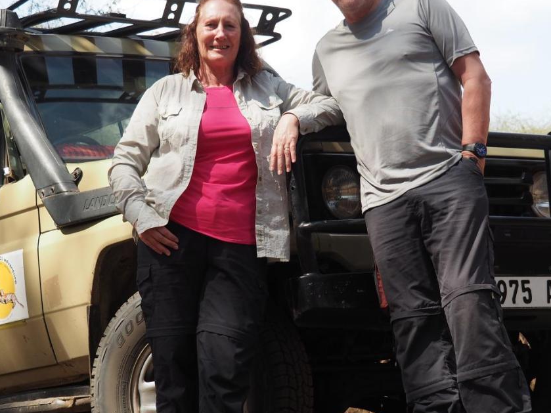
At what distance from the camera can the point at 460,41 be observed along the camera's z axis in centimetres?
378

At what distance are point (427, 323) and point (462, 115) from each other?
0.70 m

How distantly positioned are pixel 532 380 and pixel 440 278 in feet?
6.32

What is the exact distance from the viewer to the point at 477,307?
11.7 feet

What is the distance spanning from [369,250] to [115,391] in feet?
3.45

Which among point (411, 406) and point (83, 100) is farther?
point (83, 100)

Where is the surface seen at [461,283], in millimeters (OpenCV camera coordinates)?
(593, 245, 3601)

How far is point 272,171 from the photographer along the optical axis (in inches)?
150

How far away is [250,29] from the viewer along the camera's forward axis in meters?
4.06

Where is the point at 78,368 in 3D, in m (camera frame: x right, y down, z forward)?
(-0.79, 0.65, 4.46)

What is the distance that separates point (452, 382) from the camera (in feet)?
12.1

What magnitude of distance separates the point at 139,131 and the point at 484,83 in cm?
118

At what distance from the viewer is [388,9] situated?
3936mm

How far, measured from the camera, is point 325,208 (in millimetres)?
4006

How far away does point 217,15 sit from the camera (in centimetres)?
391

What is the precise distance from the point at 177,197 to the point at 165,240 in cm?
15

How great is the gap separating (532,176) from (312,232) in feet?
3.75

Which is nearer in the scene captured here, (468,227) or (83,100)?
(468,227)

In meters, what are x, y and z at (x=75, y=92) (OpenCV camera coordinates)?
(-0.87, -0.50, 4.88)

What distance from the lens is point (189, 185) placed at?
3.81 meters
